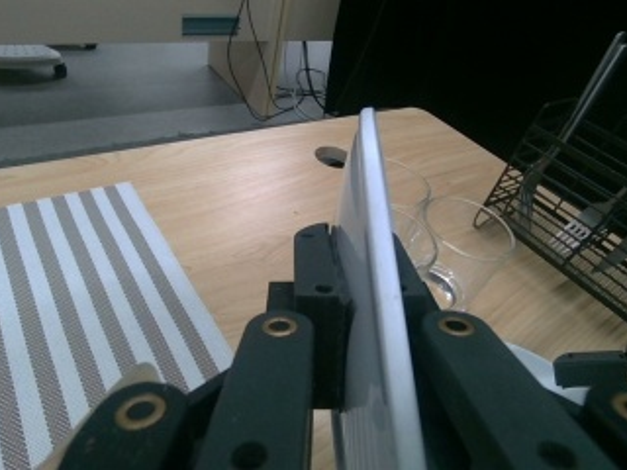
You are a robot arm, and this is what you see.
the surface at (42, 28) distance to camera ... 119.1 cm
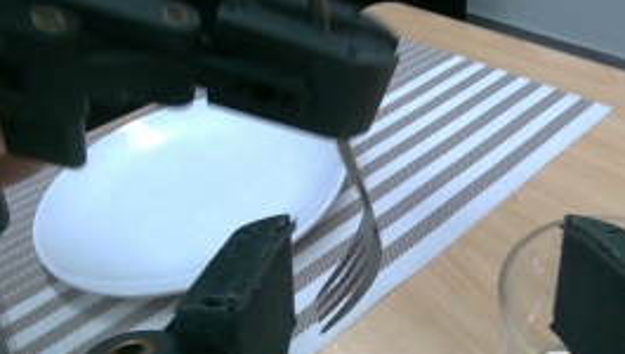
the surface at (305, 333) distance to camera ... 25.5 cm
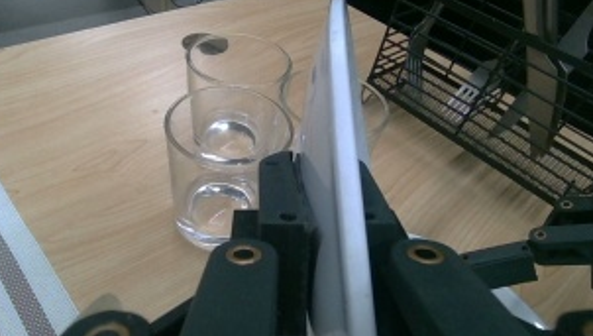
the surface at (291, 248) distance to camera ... 8.2 cm
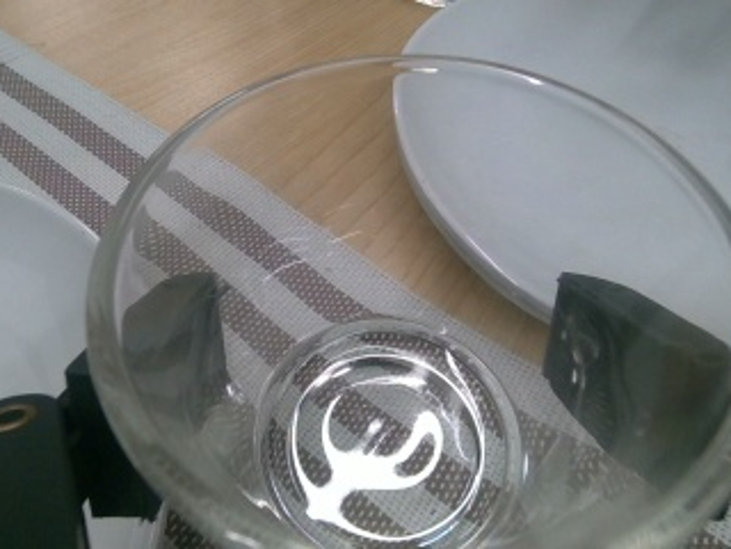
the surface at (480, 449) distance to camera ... 10.2 cm
